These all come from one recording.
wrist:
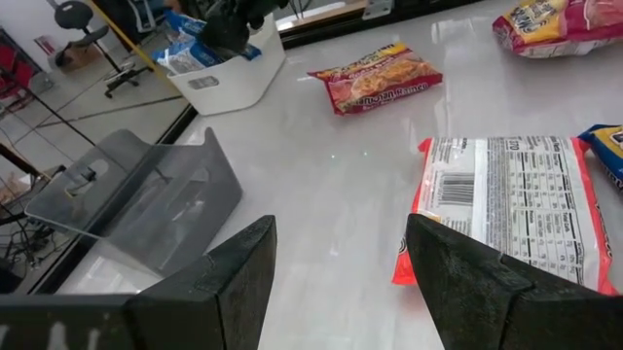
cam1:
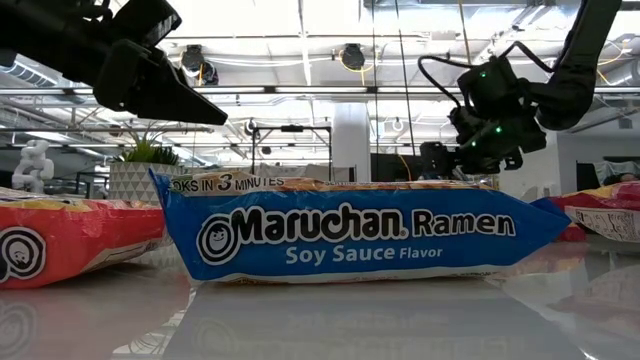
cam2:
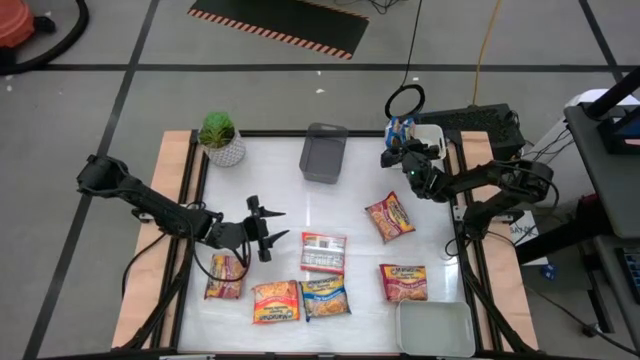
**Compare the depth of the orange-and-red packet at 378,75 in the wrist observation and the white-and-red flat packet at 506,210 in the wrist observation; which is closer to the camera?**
The white-and-red flat packet.

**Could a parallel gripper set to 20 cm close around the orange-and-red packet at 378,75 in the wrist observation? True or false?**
True.

